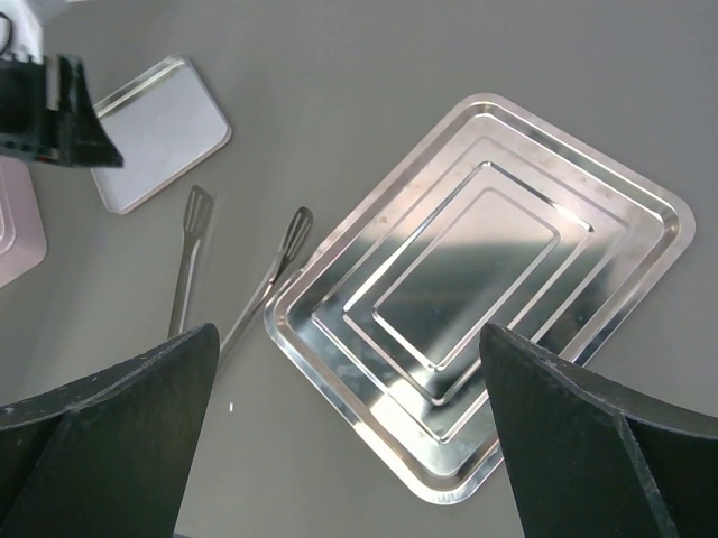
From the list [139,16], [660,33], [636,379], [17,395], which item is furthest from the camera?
[139,16]

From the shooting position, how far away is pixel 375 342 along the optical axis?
41.8cm

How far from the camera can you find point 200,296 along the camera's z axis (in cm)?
47.9

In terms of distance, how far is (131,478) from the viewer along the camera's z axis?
0.091 metres

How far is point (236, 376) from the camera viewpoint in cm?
44.0

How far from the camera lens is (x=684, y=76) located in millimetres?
435

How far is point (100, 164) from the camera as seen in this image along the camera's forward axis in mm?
451

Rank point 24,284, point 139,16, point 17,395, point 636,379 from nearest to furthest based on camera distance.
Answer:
1. point 636,379
2. point 17,395
3. point 24,284
4. point 139,16

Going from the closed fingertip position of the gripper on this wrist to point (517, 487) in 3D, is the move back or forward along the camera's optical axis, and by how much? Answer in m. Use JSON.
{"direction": "back", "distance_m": 0.032}

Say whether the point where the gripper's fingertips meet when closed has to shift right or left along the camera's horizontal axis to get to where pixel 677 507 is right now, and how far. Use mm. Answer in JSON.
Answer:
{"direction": "right", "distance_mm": 48}

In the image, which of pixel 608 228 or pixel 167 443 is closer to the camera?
pixel 167 443

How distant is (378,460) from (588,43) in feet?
1.585

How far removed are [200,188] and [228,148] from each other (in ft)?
0.201

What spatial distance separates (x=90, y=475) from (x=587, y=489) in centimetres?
9.1

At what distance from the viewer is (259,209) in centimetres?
49.9

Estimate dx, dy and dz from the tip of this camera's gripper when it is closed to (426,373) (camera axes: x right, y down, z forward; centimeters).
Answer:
(6.5, 7.1, 24.9)

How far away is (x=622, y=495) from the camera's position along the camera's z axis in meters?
0.072

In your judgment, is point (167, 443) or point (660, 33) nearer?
point (167, 443)

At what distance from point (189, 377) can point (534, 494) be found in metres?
0.095

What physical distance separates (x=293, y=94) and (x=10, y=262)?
400mm

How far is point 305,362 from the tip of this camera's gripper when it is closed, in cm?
28.6

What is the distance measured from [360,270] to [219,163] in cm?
23.5

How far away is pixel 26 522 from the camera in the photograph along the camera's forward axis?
6.5 centimetres

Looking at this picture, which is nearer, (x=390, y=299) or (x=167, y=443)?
(x=167, y=443)

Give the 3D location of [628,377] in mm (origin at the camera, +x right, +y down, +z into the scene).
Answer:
(223, 87, 360)

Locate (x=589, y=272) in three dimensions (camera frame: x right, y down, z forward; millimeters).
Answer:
(208, 0, 393)

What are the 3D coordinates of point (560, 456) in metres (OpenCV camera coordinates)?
(0.043, 0.039, 0.093)
